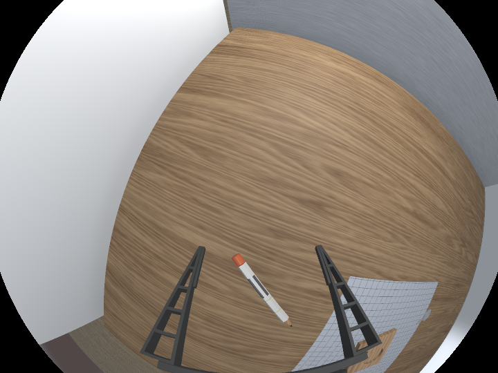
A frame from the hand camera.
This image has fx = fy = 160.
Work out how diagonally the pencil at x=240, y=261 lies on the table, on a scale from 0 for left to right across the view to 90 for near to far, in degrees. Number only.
56

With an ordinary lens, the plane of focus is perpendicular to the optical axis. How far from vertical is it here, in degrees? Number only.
80

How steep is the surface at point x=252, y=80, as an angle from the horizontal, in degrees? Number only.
0

